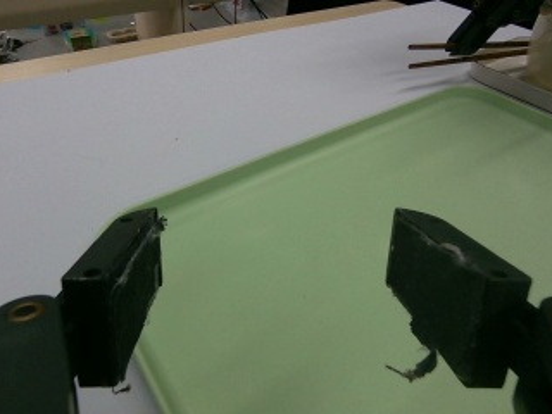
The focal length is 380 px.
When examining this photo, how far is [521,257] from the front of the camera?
0.234 metres

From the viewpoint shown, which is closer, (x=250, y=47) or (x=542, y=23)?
(x=542, y=23)

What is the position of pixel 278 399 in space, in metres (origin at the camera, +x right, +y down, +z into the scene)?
(0.001, 0.081, 0.157)

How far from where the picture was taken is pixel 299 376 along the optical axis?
0.542 ft

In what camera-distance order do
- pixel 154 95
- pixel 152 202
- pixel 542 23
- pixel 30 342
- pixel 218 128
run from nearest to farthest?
pixel 30 342 < pixel 152 202 < pixel 218 128 < pixel 154 95 < pixel 542 23

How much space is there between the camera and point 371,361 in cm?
17.5

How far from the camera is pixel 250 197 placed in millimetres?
246

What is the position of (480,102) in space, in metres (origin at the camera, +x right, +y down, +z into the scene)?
(0.193, -0.099, 0.371)

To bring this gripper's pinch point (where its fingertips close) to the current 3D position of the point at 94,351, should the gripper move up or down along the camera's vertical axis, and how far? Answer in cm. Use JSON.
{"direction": "down", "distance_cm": 2.0}

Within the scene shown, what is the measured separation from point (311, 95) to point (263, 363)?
0.265 m

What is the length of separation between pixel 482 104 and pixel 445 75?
73mm

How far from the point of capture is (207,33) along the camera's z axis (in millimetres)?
484

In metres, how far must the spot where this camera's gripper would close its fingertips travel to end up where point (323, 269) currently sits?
0.103

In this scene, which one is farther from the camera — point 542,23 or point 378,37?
point 378,37

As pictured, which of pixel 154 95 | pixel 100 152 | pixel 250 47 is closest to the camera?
pixel 100 152

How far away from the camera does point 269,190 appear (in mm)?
252

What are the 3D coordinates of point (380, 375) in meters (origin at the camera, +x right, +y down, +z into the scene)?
(0.046, 0.075, 0.170)

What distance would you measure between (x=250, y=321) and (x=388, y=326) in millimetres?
68

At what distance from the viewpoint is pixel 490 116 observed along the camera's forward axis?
1.168ft

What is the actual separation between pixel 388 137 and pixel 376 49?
0.203 m

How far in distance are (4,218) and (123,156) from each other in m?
0.087

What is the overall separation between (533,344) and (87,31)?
2220mm

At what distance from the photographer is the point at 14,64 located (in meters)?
0.387

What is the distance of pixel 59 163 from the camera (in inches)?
10.00

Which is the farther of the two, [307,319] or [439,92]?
[439,92]

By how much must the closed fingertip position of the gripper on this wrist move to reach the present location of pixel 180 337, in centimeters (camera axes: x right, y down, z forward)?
(-4.5, 5.3, 5.7)

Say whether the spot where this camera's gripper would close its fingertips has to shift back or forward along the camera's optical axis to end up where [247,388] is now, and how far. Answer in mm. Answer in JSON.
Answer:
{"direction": "forward", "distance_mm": 45}
